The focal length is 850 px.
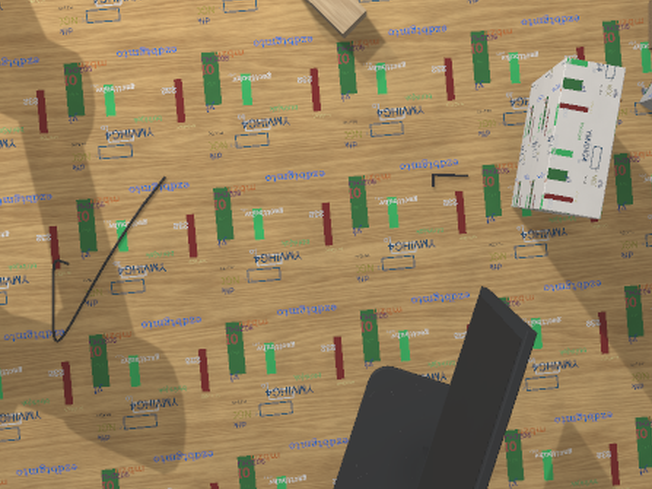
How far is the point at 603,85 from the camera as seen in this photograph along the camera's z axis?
0.845 meters

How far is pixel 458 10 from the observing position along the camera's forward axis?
1056mm

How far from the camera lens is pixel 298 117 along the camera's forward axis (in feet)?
3.536

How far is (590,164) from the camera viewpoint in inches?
33.48

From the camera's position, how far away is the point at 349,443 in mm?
1087

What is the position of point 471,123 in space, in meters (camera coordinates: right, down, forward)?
(0.184, -0.153, 1.063)

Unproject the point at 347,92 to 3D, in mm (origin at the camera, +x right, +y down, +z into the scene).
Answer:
(27, -191, 1072)

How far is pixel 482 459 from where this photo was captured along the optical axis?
646 millimetres

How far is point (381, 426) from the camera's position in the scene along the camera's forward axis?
108.3 centimetres

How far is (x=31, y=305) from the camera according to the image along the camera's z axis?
1115 millimetres

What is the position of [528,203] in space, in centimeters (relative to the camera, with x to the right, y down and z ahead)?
(22.6, -4.5, 93.6)

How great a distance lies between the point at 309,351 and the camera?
3.588ft
